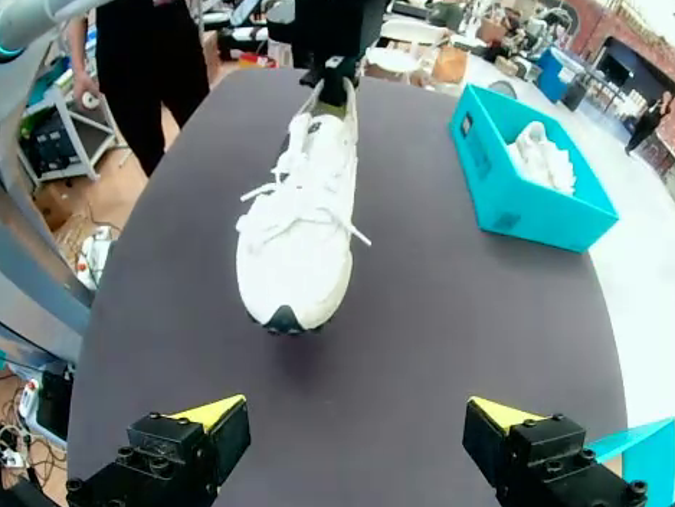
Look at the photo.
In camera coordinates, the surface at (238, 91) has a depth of 0.722 metres.
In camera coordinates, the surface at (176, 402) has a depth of 0.308 metres.
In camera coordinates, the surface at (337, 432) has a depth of 0.312 metres.
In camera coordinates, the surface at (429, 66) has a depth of 2.262 metres.
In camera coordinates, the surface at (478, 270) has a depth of 0.467 metres.
